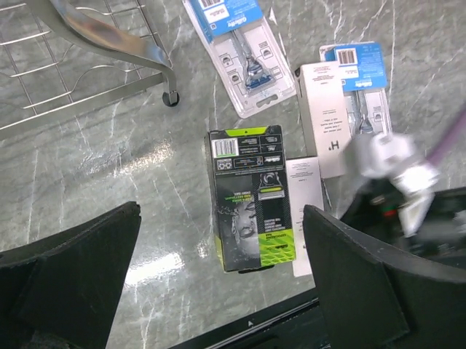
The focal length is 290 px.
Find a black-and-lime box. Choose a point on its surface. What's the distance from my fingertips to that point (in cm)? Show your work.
Where the fingertips would meet: at (220, 210), depth ≈ 14.9 cm
Black-and-lime box: at (253, 230), depth ≈ 36.5 cm
Forward = object depth - fingertip depth = 36.5 - 14.9 = 21.6 cm
Right of the fingertips ≈ 3.3 cm
Down from the fingertips ≈ 5.2 cm
Distance = sqrt(forward^2 + right^2 + down^2) = sqrt(21.6^2 + 3.3^2 + 5.2^2) = 22.5 cm
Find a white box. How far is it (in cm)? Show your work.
Pixel: (321, 97)
Opposite edges: (316, 63), (334, 177)
Size in the image = sqrt((334 - 316)^2 + (177 - 63)^2) = 115 px
Real size ≈ 16.5 cm
Distance from the camera = focal length * real size / size in the image = 290 * 16.5 / 115 = 41.6 cm
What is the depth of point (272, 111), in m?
0.430
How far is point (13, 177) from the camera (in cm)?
36.3
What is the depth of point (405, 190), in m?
0.197
